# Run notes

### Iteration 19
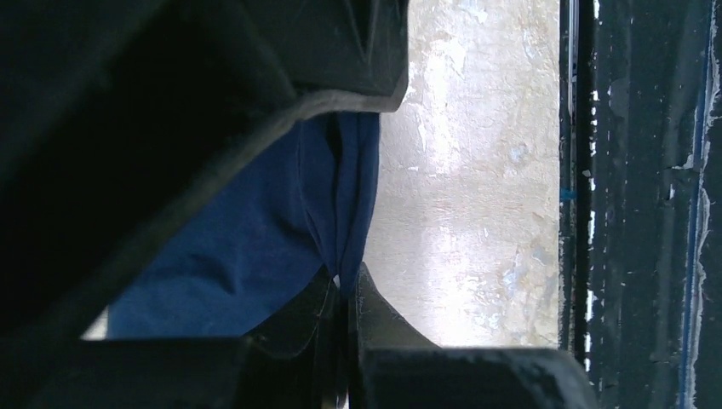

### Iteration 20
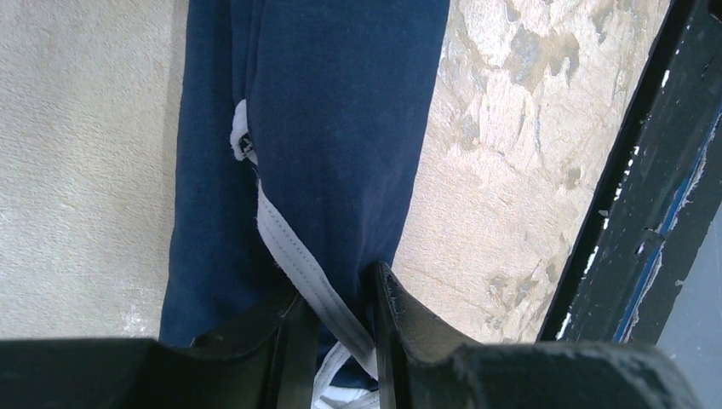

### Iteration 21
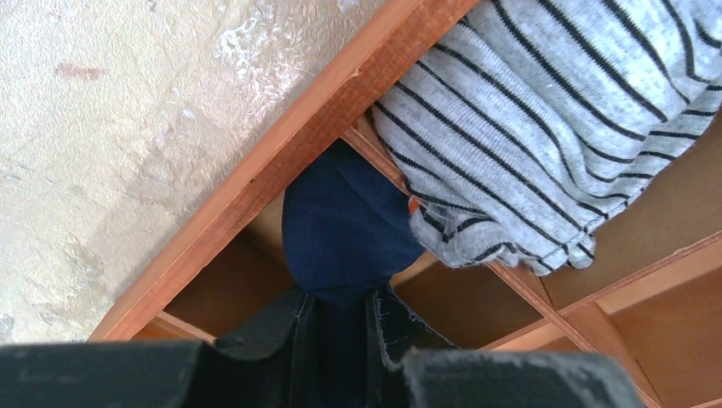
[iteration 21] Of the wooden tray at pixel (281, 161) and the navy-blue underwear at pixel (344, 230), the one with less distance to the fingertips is the navy-blue underwear.
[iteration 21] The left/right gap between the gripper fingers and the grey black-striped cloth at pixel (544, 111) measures 1.7 inches right.
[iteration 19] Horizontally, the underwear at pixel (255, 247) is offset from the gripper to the left.
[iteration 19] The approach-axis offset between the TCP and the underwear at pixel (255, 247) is 1.0 inches.
